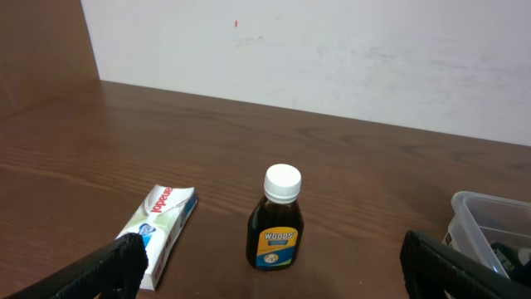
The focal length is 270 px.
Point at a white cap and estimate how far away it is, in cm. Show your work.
Pixel: (283, 174)
Edge pixels: (282, 164), (282, 203)
Span in pixels = 203 - 164 = 39 px
Real span ≈ 3.3 cm
Distance = focal length * real span / span in pixels = 270 * 3.3 / 39 = 22.8 cm
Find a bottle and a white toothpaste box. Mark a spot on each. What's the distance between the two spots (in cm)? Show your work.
Bottle: at (275, 224), depth ≈ 23.2 cm
White toothpaste box: at (161, 215), depth ≈ 27.7 cm
Offset across the image ≈ 11.7 cm
Depth offset = 27.7 - 23.2 = 4.5 cm
Total distance = sqrt(offset across the image^2 + depth offset^2) = sqrt(11.7^2 + 4.5^2) = 12.5 cm
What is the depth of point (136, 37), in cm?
59.5
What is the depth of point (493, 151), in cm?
52.9
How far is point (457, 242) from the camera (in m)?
0.23
